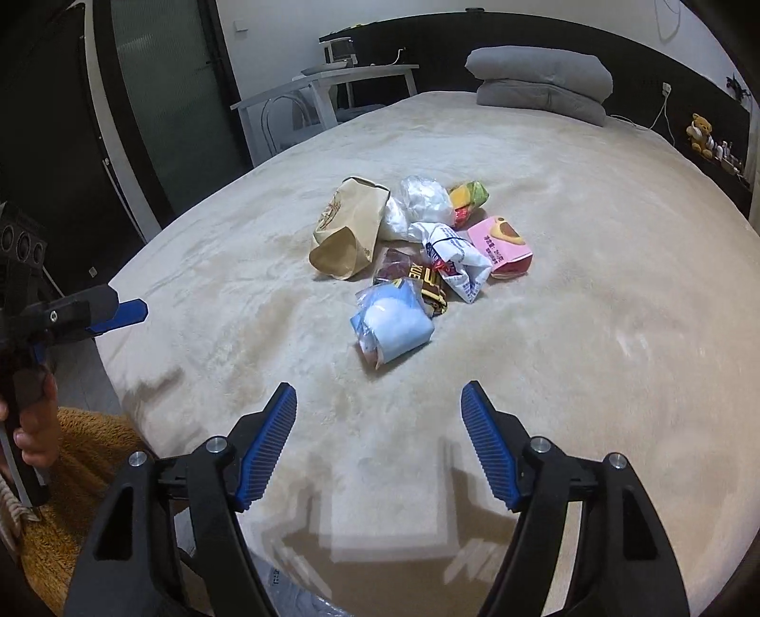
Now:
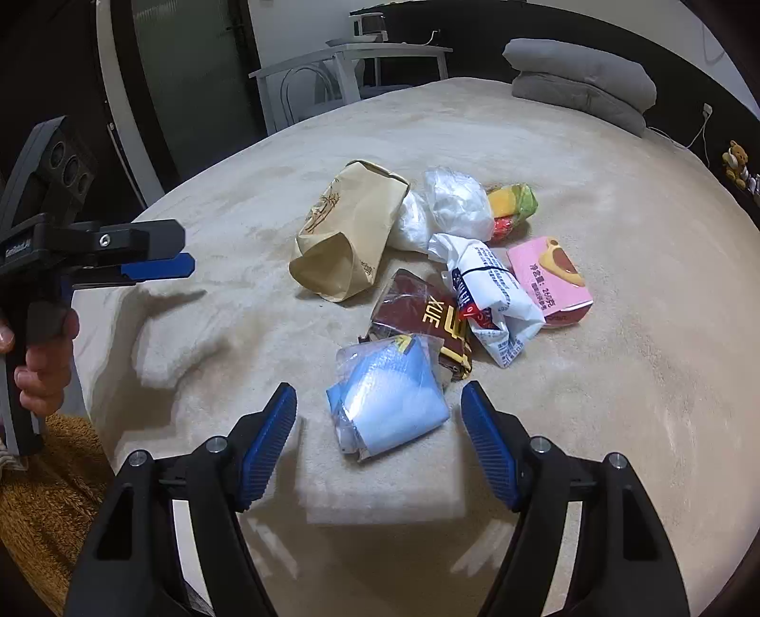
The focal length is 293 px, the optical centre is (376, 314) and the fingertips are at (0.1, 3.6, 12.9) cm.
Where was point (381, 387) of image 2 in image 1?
[387, 307]
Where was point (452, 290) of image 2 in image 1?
[428, 258]
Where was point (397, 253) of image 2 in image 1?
[385, 242]
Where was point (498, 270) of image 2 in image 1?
[457, 239]
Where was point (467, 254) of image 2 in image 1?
[435, 233]
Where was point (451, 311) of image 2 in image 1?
[428, 271]
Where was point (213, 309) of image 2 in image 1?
[248, 296]
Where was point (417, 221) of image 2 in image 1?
[398, 217]
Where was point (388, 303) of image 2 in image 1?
[384, 268]
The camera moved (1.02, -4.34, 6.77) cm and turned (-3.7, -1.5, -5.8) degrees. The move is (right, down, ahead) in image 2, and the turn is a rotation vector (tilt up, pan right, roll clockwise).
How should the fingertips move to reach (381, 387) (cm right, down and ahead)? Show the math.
In image 1: (387, 307)
Lens distortion: small
With the camera's turn undone = (387, 307) rotated by (3.7, 1.5, 5.8) degrees = (396, 290)
Shift in y = 290 - 387 = -97 px
Pixels from centre = 290 - 314 = -24 px
Depth = (focal length * move down - pixels from centre * move ahead) / shift = (293 * (-4.34) - (-24) * 6.77) / (-97) = (-1271.62 - (-162.48)) / (-97) = -1109.14 / (-97) = 11.4 cm
Right of the camera = (x - centre x) * depth / focal length = (381 - 376) * 11.4 / 293 = 0.2 cm
Down from the camera = (y - centre y) * depth / focal length = (387 - 314) * 11.4 / 293 = 2.8 cm
Offset = (right, down, depth) - fingertips = (0.2, 2.8, 11.4) - (0.1, 3.6, 12.9) = (0.1, -0.8, -1.5) cm
If I closed now, would that point be between the fingertips? maybe
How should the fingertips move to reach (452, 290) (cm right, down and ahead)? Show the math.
In image 1: (428, 258)
Lens distortion: small
With the camera's turn undone = (428, 258) rotated by (3.7, 1.5, 5.8) degrees = (443, 244)
Shift in y = 244 - 290 = -46 px
Pixels from centre = 244 - 314 = -70 px
Depth = (focal length * move down - pixels from centre * move ahead) / shift = (293 * (-4.34) - (-70) * 6.77) / (-46) = (-1271.62 - (-473.9)) / (-46) = -797.72 / (-46) = 17.3 cm
Right of the camera: about 4.7 cm
Down from the camera: about -1.5 cm
Offset = (right, down, depth) - fingertips = (4.7, -1.5, 17.3) - (0.1, 3.6, 12.9) = (4.6, -5.1, 4.4) cm
If I closed now, would that point be between the fingertips? no
